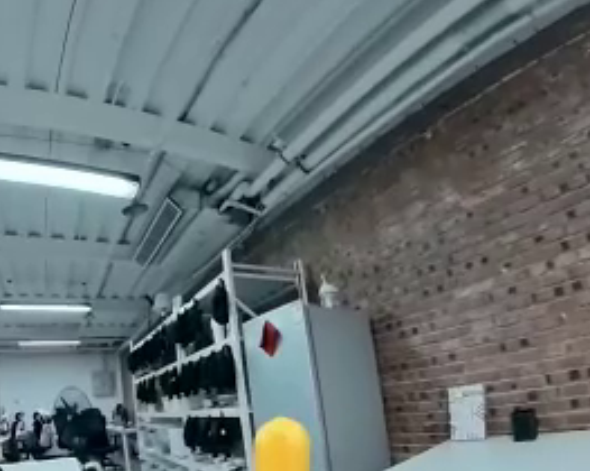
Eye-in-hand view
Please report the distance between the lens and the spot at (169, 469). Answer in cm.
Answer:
I'd say 255.5 cm.
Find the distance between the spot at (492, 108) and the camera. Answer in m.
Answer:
The spot at (492, 108) sits about 1.682 m away.
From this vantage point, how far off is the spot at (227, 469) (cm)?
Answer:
Roughly 177.2 cm.
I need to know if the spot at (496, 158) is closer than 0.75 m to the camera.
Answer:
No
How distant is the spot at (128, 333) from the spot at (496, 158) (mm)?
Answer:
About 4810 mm apart.
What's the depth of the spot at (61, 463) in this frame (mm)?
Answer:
Looks like 1426 mm.
